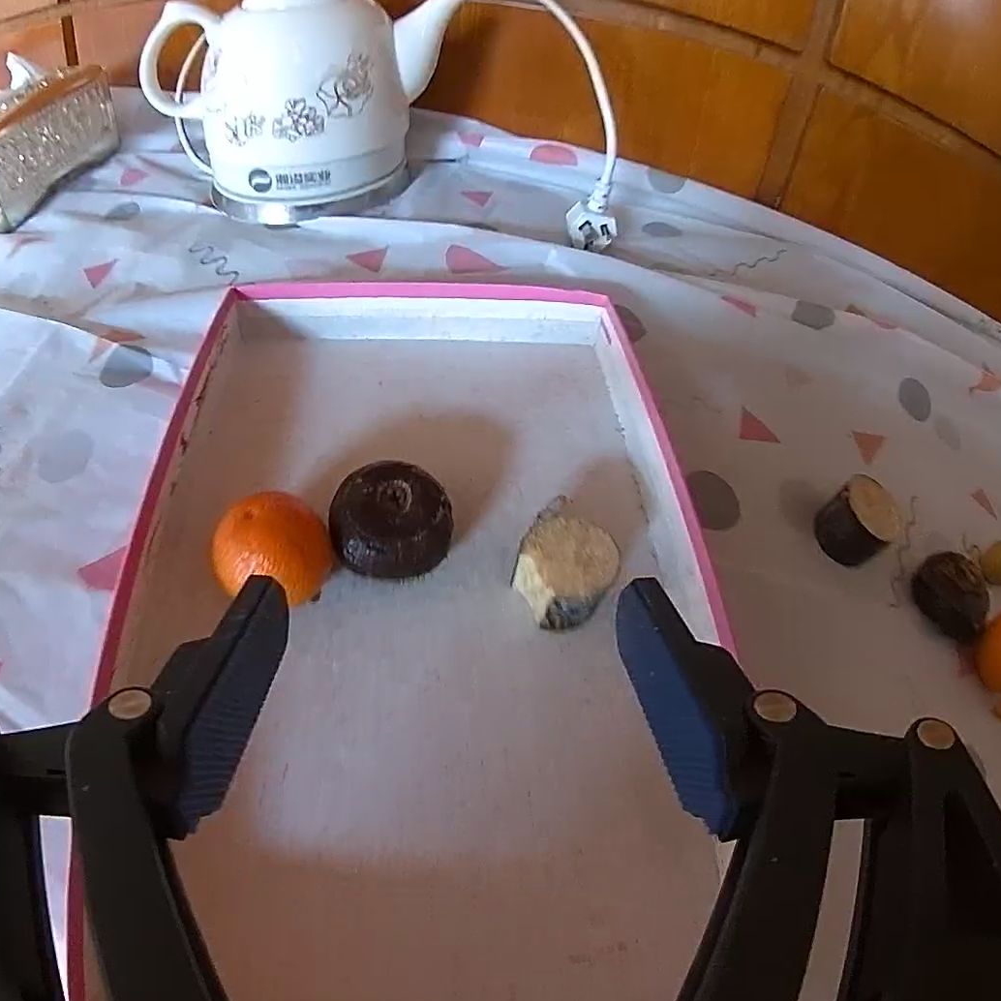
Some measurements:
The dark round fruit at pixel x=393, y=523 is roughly four centimetres across.
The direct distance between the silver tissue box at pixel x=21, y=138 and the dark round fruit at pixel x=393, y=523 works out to forty-six centimetres.
